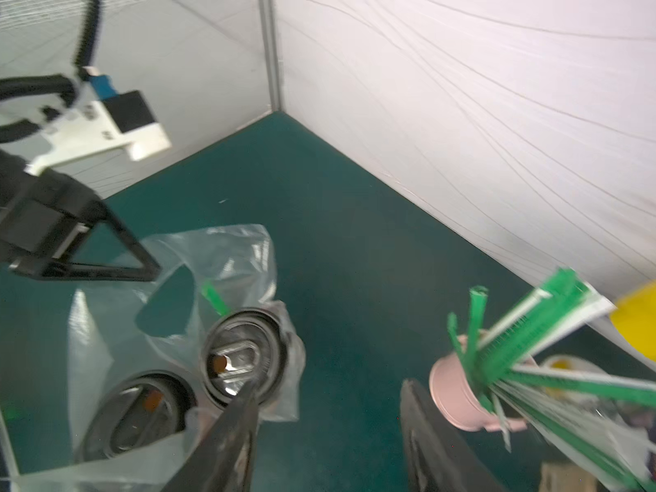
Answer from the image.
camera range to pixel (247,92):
69 cm
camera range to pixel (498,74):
41 cm
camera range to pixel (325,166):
69 cm
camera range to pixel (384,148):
63 cm
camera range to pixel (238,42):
60 cm
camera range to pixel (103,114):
18 cm
